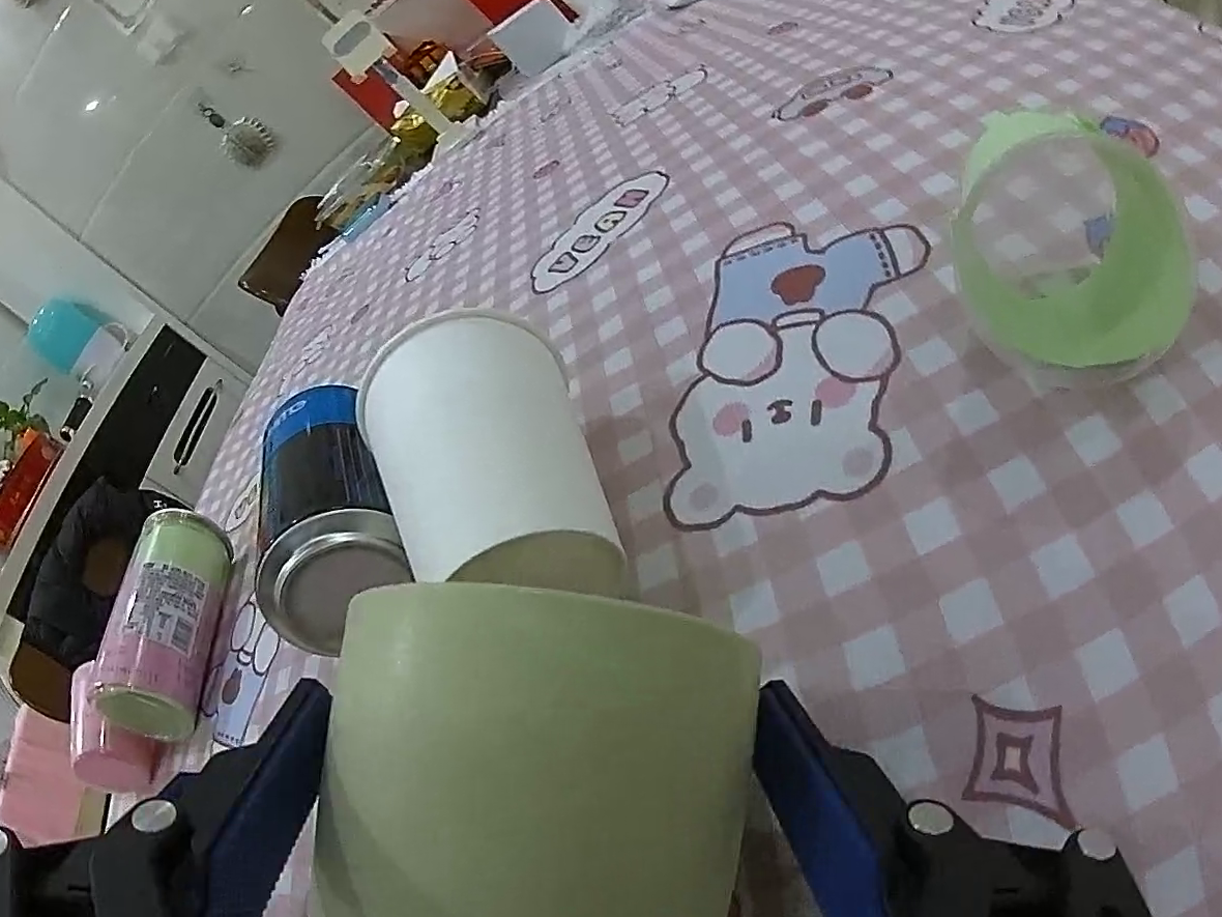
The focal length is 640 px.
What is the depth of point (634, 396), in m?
0.221
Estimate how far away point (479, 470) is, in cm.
15.6
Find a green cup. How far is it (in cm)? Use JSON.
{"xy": [533, 872], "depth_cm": 7.8}
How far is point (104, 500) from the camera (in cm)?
93.2
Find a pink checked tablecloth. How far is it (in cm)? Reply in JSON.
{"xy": [1062, 510], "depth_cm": 10.6}
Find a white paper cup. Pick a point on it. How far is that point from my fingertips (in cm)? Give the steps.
Where the fingertips would meet: at (543, 701), depth ≈ 12.9 cm
White paper cup: at (482, 448), depth ≈ 16.0 cm
Ahead = object depth - fingertip depth = 16.0 - 12.9 = 3.1 cm
Right of the fingertips ≈ -1.5 cm
Down from the fingertips ≈ -5.6 cm
Total distance = √(ahead² + right² + down²) = √(3.1² + (-1.5)² + (-5.6)²) = 6.6 cm
